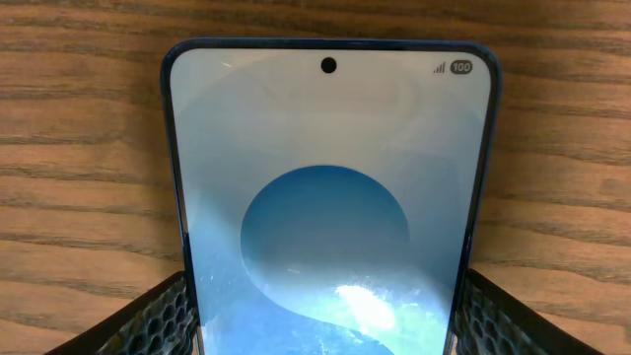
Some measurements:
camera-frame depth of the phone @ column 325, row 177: 76 millimetres
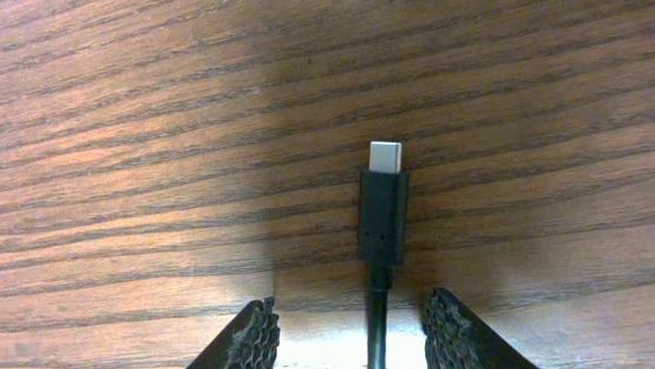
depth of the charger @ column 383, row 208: 90 millimetres
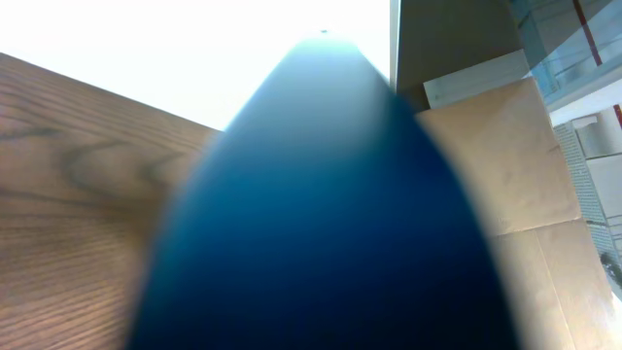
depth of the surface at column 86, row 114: 350 millimetres
